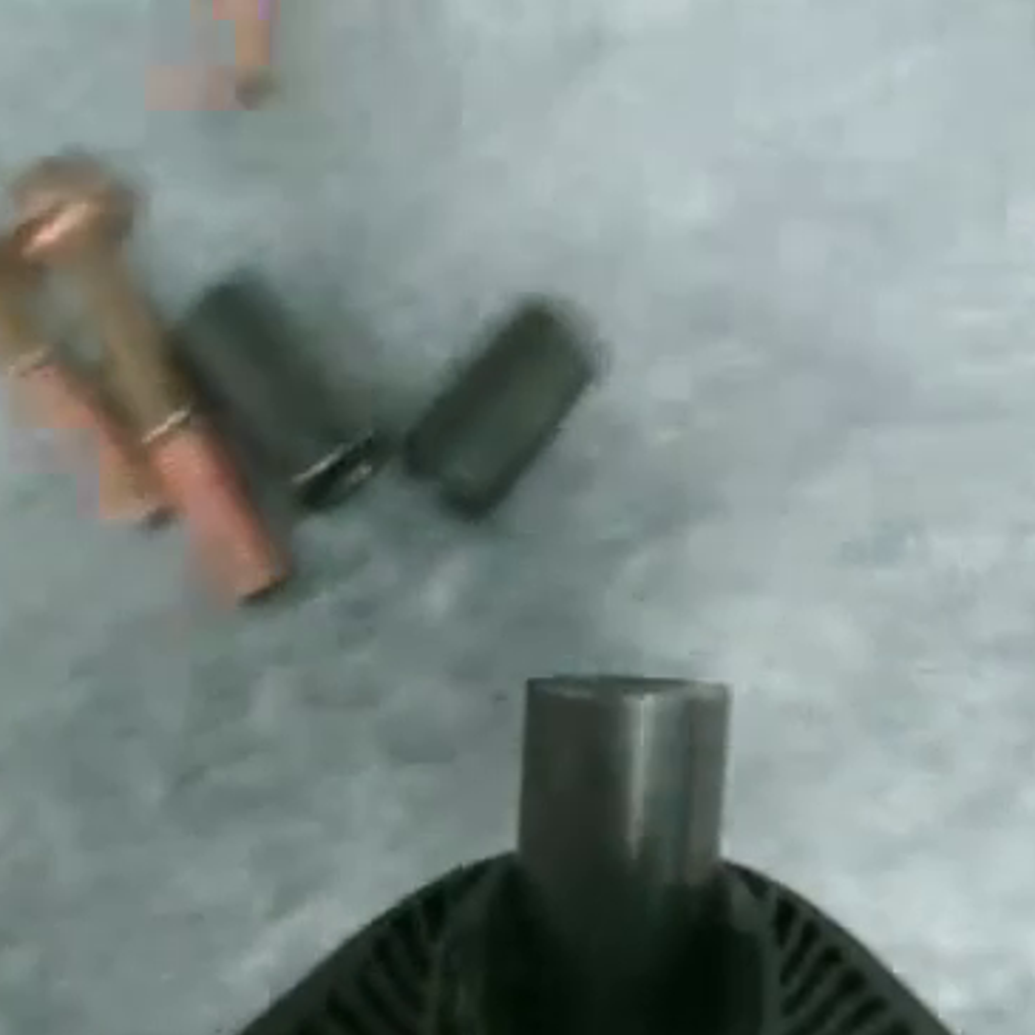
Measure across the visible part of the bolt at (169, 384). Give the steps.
True size ≈ 7.6 cm
Opposite edges: (40, 165), (282, 576)
Size in the image = √((282 − 40)² + (576 − 165)²) = 477 px
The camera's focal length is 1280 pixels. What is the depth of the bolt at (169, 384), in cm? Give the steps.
Depth = focal length × true size / size in the image = 1280 × 7.6 / 477 = 20.4 cm
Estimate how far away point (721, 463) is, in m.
0.218
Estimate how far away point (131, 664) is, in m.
0.194
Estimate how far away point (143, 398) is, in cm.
19.7
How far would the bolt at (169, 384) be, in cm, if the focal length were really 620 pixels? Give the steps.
Depth = focal length × true size / size in the image = 620 × 7.6 / 477 = 9.9 cm
